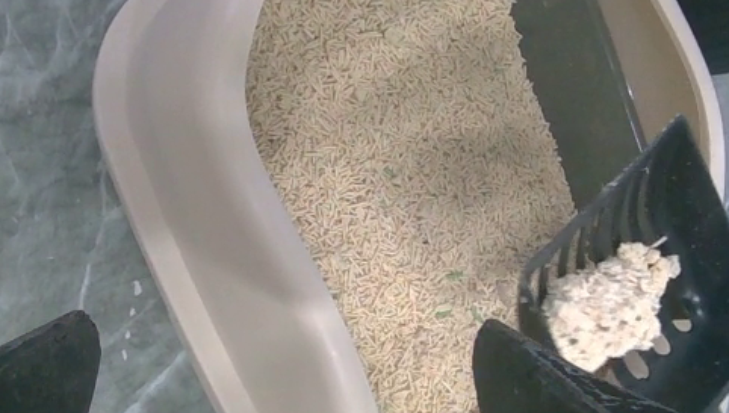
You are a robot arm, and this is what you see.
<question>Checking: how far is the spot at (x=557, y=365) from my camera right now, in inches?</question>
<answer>4.4in</answer>
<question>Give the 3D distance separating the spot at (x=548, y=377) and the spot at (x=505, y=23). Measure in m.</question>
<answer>0.323m</answer>
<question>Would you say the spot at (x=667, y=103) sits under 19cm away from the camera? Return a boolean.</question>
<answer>false</answer>
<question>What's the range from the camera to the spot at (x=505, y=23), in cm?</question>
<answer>39.5cm</answer>
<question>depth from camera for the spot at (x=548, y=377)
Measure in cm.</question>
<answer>10.6cm</answer>
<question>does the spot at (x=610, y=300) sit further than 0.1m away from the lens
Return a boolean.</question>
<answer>true</answer>
